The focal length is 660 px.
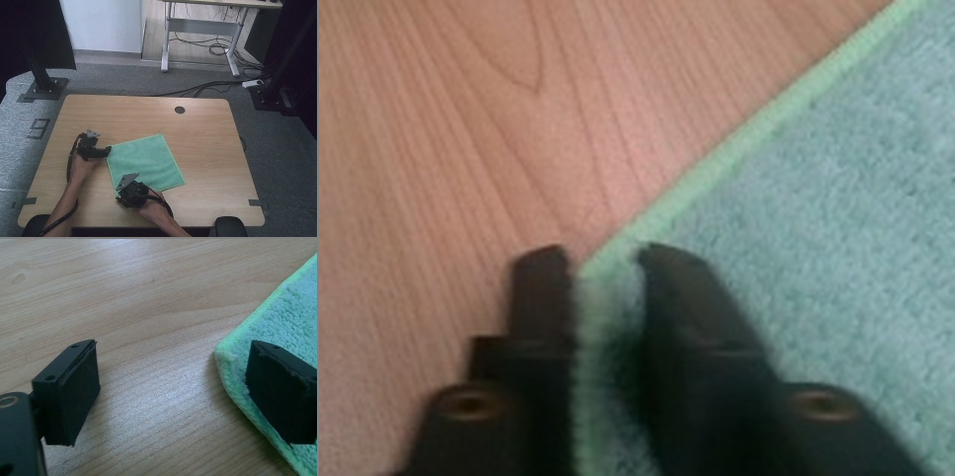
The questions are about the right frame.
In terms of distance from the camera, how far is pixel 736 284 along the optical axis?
0.401 ft

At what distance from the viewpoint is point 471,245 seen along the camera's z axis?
120mm

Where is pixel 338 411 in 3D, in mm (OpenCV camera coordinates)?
(-51, 30, 105)

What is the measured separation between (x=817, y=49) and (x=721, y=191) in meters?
0.041

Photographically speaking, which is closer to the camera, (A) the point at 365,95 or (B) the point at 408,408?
(B) the point at 408,408

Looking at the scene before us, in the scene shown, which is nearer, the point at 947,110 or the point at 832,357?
the point at 832,357

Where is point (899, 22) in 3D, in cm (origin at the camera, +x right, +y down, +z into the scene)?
(5.5, -4.6, 15.1)

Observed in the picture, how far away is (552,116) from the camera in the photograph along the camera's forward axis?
0.133m

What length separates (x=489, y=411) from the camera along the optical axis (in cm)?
6.8

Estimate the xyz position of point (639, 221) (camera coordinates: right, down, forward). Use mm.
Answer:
(0, -3, 126)

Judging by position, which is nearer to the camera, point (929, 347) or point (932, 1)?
point (929, 347)

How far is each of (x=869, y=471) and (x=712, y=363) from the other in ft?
0.061

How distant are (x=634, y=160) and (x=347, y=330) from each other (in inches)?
2.47

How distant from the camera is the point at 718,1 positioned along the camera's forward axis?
0.490 ft

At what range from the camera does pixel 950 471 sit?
0.112 m

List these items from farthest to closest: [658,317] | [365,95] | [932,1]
[932,1] > [365,95] > [658,317]

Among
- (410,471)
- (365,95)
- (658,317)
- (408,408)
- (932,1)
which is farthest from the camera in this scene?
(932,1)

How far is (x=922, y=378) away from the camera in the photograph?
11.9cm

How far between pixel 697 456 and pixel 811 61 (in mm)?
98

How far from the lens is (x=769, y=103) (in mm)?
139

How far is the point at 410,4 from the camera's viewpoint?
5.57 inches

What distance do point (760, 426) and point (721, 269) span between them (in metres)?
0.053

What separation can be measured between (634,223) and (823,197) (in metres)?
0.037
